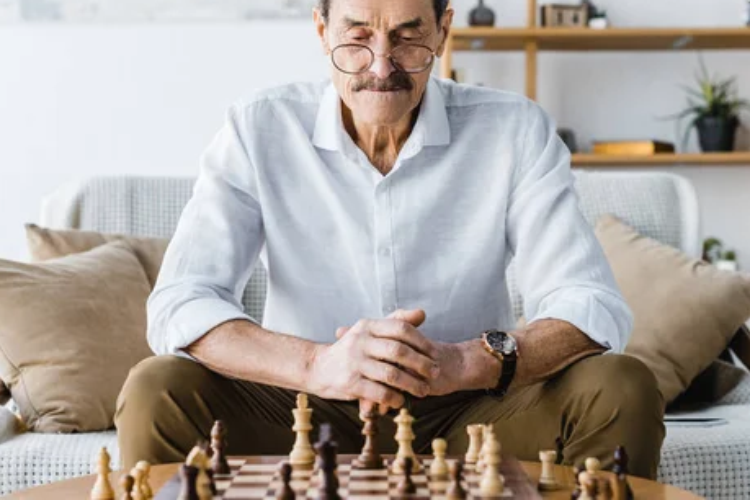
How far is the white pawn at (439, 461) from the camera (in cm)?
131.7
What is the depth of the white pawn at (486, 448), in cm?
135.9
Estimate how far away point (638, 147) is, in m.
3.768
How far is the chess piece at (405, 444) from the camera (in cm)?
139.0
